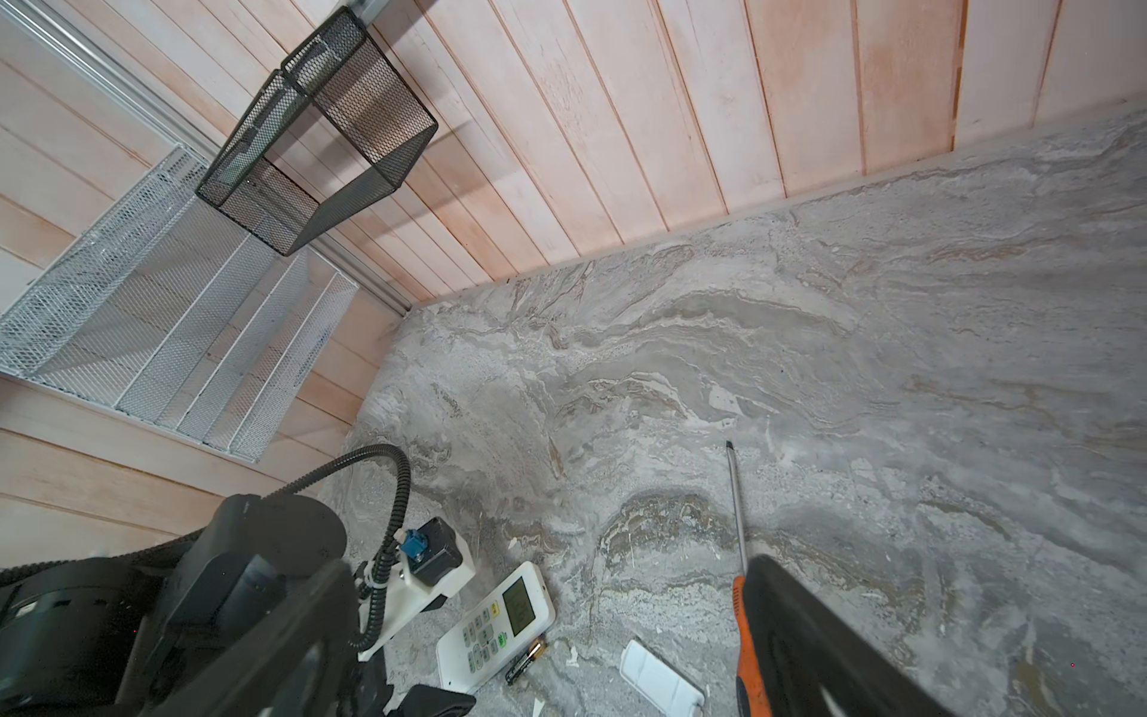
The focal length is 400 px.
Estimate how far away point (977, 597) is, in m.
0.225
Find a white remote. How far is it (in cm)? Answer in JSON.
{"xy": [508, 621], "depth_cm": 36.7}
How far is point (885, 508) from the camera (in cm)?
26.6
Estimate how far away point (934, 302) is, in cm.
30.8
